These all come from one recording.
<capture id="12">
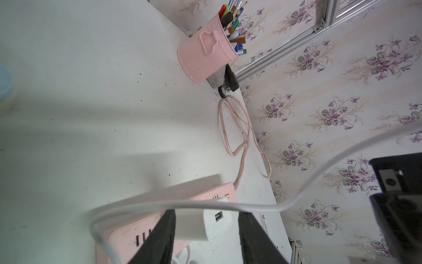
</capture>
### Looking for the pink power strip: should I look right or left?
left

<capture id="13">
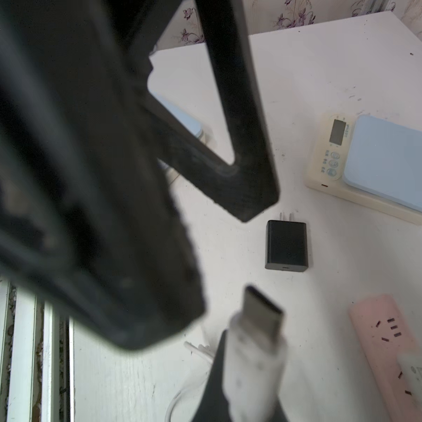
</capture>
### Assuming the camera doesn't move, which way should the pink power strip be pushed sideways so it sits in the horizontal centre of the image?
left

